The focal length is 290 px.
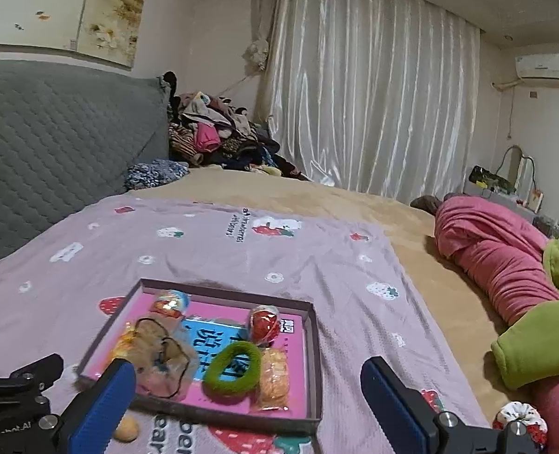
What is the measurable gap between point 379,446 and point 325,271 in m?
0.401

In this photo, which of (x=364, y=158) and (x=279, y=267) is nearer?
(x=279, y=267)

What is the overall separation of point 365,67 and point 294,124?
0.928 metres

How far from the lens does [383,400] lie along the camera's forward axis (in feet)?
0.288

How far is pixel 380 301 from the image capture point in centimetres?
54.6

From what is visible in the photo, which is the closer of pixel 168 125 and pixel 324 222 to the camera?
pixel 324 222

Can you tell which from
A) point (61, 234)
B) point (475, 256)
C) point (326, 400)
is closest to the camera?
point (326, 400)

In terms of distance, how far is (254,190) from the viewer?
1.284 metres

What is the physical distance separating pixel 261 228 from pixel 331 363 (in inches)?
19.76

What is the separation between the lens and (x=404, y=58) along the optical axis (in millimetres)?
2280

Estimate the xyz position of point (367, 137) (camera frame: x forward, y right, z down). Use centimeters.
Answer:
(255.6, 84.4, -87.2)

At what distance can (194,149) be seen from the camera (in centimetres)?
170.6

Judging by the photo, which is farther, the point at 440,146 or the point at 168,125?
the point at 440,146

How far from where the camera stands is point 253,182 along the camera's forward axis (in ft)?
4.780

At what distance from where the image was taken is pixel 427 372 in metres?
0.369

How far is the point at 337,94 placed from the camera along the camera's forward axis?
2387 millimetres

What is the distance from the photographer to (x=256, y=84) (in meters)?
2.499

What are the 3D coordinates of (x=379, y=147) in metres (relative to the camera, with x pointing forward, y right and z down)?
(2.574, 0.967, -0.791)

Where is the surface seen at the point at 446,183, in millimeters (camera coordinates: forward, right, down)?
(2717, 1813, -549)

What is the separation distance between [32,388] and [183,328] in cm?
24.8

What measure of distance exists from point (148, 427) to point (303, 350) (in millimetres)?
248

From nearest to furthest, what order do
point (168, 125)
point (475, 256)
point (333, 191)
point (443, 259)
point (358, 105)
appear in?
point (475, 256)
point (443, 259)
point (333, 191)
point (168, 125)
point (358, 105)

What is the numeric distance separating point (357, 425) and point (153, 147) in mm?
1608
